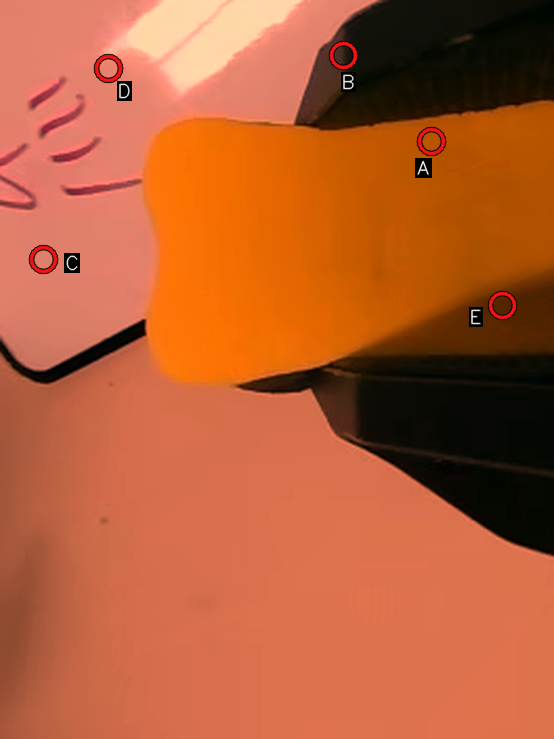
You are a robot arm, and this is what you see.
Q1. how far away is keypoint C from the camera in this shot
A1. Roughly 23.9 centimeters from the viewpoint.

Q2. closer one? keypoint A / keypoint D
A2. Keypoint A is nearer.

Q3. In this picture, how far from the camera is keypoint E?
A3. The depth is 8.2 centimeters.

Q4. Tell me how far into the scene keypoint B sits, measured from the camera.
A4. It's 7.9 centimeters away.

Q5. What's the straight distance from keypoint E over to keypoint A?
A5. That's roughly 1.9 centimeters.

